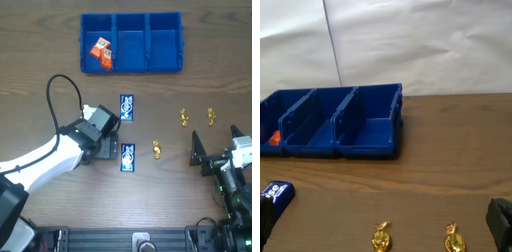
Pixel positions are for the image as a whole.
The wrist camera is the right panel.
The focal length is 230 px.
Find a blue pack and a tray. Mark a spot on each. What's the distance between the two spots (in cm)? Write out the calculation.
Blue pack: at (278, 195), depth ≈ 31.8 cm
Tray: at (322, 122), depth ≈ 52.3 cm
Difference across the image ≈ 10.7 cm
Depth difference = 52.3 - 31.8 = 20.5 cm
Total distance = √(difference across the image² + depth difference²) = √(10.7² + 20.5²) = 23.1 cm
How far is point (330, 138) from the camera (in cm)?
46.6
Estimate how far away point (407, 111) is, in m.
0.542
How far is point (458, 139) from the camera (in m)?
0.421
